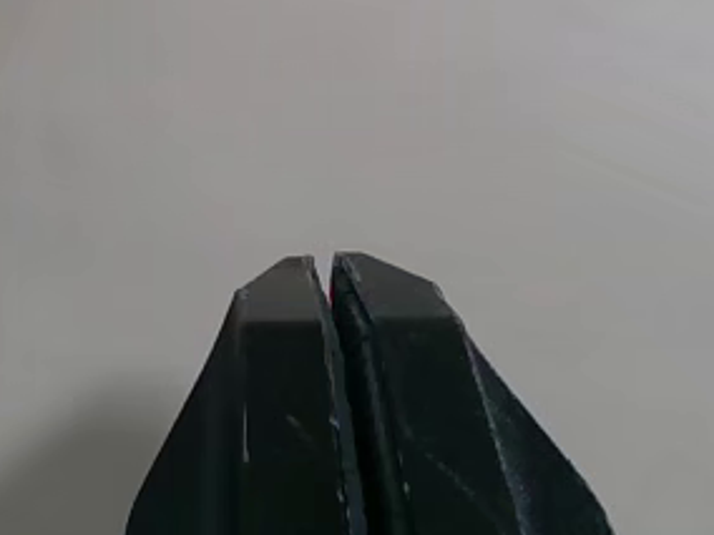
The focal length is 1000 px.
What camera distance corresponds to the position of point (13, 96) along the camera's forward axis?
0.143 metres

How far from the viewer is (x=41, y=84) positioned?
146 mm

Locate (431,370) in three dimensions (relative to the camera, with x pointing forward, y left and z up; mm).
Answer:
(74, -5, -7)

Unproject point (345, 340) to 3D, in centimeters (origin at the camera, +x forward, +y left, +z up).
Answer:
(8.0, 0.1, -0.6)

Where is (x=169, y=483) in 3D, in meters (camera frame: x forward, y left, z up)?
(0.069, 0.013, -0.015)

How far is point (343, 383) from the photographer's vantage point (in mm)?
76

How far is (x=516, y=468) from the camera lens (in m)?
0.070

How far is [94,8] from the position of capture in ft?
0.524

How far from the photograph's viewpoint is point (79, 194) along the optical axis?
0.434 feet

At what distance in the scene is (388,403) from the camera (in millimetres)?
71

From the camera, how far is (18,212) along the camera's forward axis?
0.129 meters

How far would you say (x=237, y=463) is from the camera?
6.6cm
